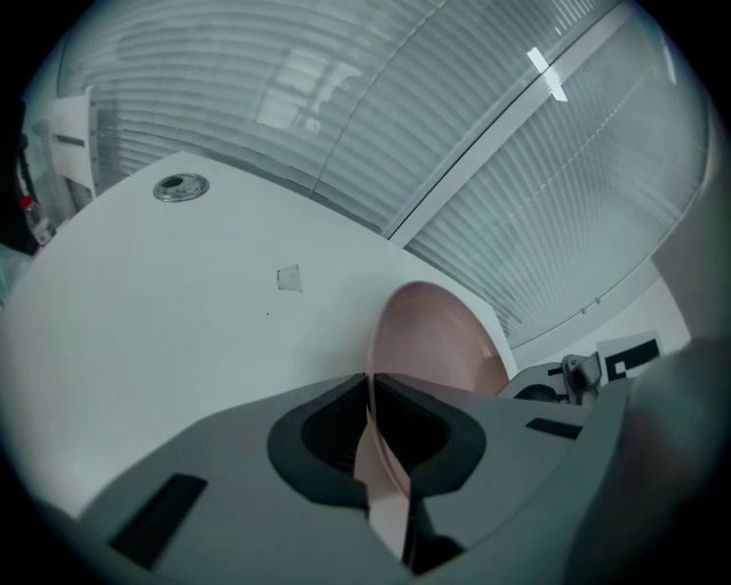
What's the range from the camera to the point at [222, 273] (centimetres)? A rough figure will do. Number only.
11
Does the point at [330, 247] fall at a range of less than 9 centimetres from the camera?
No
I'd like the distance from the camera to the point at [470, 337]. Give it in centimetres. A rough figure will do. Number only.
21
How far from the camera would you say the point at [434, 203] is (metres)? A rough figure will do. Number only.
0.24
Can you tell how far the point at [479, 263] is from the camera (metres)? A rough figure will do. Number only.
0.36
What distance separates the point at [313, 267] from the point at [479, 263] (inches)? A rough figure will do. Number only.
15
